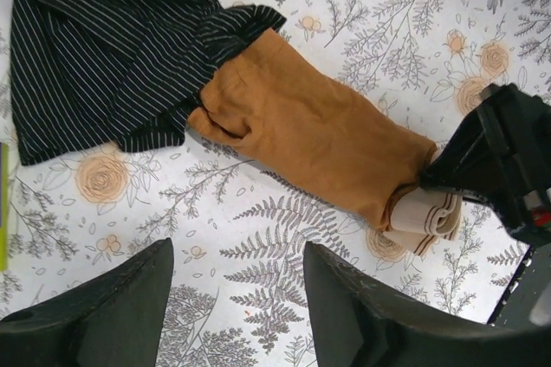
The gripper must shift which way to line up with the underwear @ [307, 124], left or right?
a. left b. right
b
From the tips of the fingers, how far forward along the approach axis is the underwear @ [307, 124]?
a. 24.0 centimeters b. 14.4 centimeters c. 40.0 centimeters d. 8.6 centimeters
b
